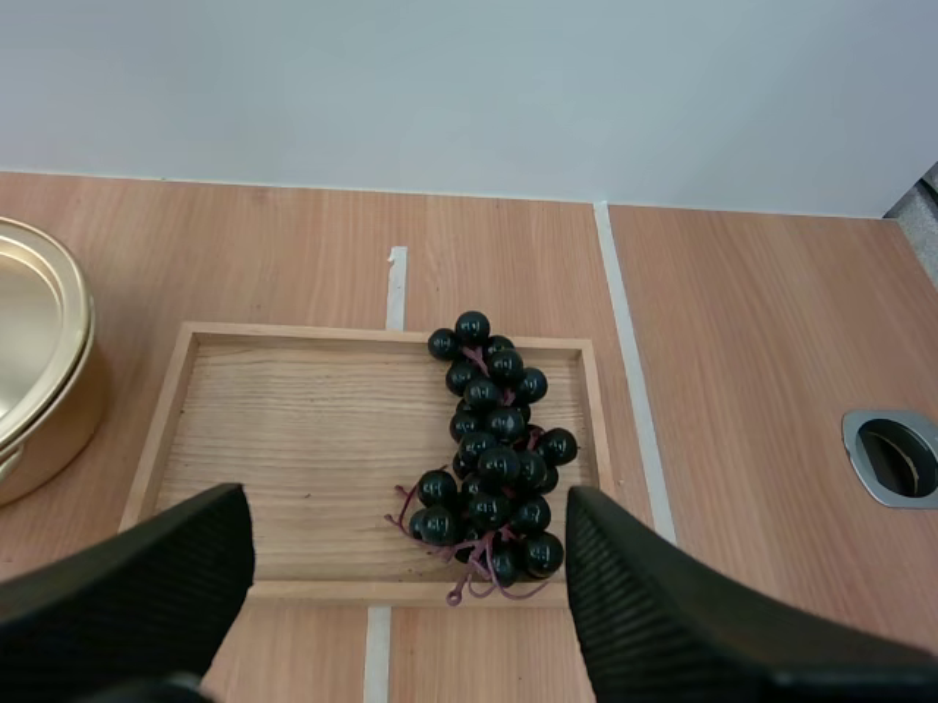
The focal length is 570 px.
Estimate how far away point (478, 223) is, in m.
0.45
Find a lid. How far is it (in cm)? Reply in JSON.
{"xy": [44, 293], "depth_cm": 30.0}
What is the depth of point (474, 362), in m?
0.34
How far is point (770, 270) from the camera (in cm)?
45.3
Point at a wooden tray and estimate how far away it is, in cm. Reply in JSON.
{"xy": [320, 418], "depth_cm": 34.4}
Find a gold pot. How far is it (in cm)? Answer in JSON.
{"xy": [53, 374], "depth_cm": 27.2}
